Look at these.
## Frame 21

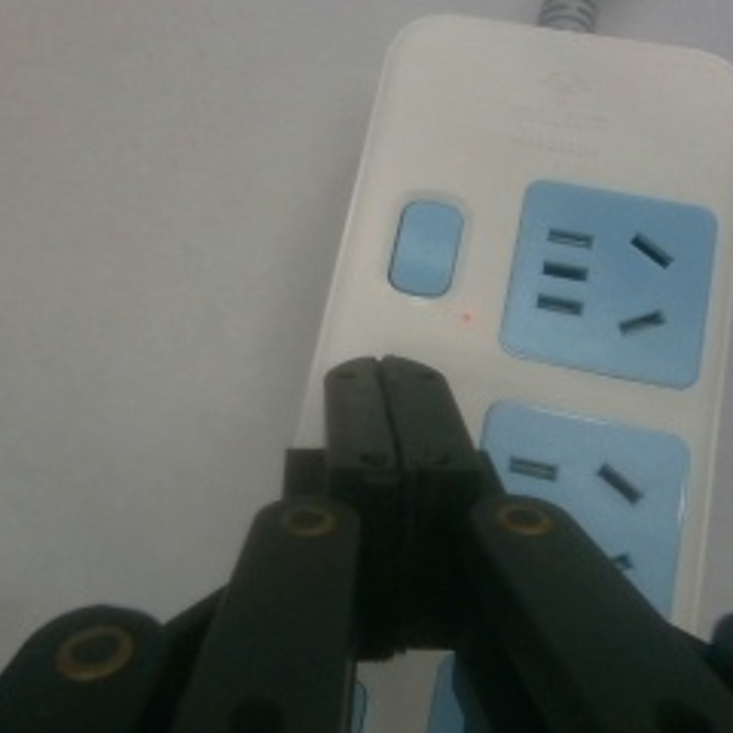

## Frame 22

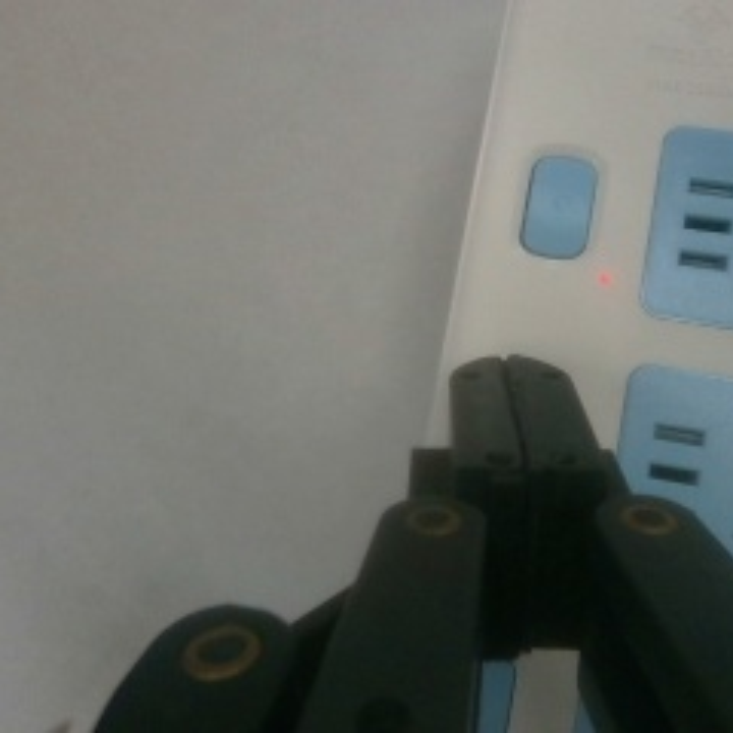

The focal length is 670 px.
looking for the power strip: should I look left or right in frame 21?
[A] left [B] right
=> [B]
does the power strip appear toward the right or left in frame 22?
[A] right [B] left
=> [A]
